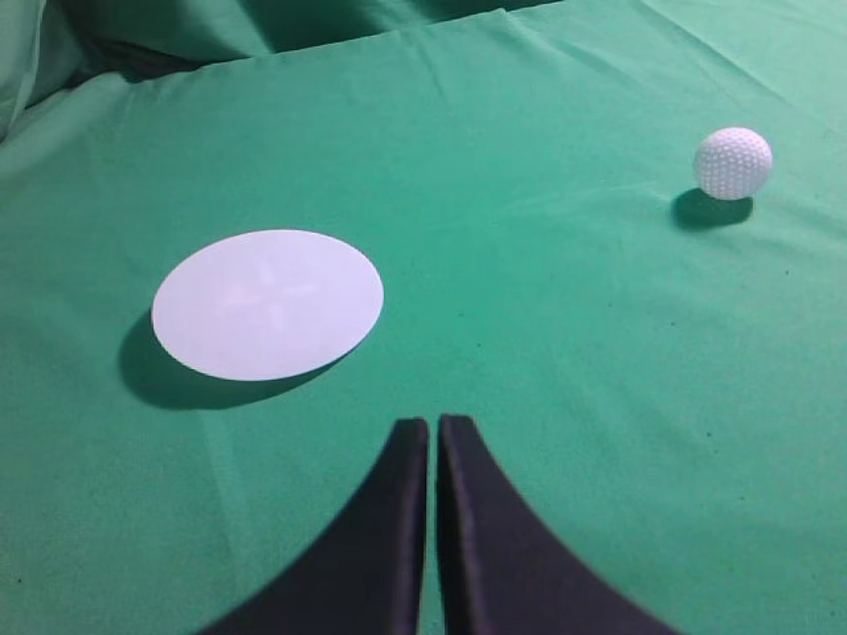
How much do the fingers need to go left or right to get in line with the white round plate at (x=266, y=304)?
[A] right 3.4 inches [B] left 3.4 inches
[B]
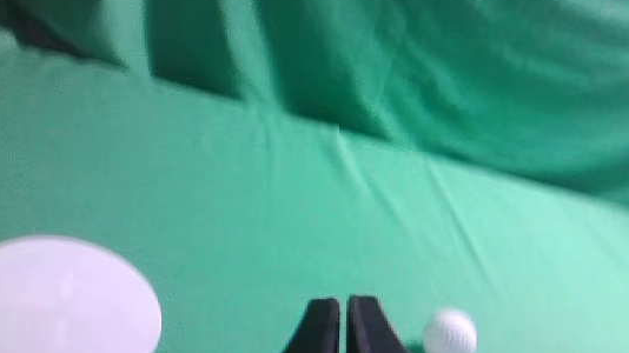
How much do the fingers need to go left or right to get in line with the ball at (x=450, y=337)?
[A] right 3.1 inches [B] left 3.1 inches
[A]
